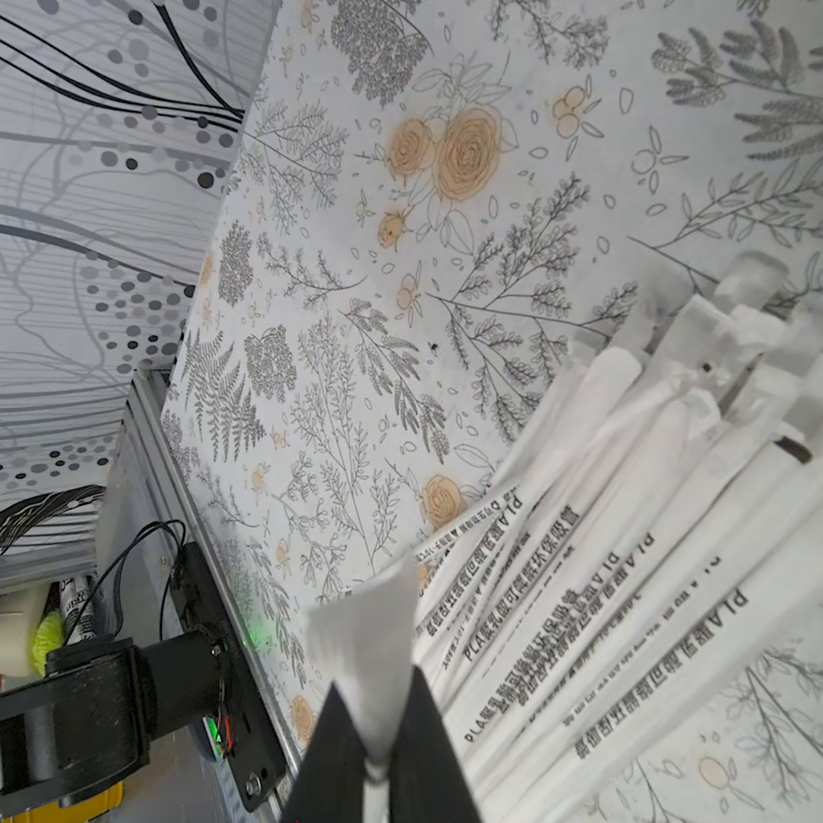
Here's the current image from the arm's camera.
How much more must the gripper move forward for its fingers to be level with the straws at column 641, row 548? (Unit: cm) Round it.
8 centimeters
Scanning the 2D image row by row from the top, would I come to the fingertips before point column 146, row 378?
no
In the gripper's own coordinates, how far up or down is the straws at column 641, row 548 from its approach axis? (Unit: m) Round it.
0.04 meters down
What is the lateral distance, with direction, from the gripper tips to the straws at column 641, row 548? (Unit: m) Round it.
0.09 meters to the right
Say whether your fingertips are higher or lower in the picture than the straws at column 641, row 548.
lower
